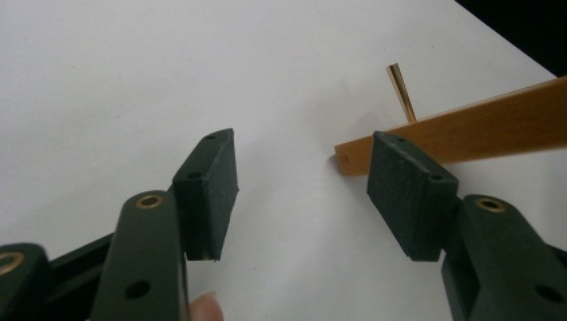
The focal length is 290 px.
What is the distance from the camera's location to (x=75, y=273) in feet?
0.21

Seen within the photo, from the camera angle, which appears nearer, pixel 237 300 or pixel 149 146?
pixel 237 300

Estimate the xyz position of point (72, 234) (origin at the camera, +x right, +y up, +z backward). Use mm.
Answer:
(-84, -29, -114)

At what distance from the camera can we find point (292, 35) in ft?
0.81

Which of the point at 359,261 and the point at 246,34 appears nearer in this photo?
the point at 359,261

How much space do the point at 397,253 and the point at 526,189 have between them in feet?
0.53

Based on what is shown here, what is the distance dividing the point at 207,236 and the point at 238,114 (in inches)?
4.31

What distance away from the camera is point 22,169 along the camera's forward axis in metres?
0.12

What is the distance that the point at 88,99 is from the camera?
0.15 meters

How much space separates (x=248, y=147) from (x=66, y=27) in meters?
0.13

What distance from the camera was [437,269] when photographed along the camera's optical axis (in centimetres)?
16.5

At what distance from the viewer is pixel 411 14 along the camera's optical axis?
36.1cm

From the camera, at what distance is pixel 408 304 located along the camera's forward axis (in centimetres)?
14.7

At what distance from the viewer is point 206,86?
0.18 m

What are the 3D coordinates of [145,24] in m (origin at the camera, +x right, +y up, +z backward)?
(-0.093, 0.091, -0.193)

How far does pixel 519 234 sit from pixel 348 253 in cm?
9.8

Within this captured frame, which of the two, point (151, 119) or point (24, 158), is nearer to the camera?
point (24, 158)
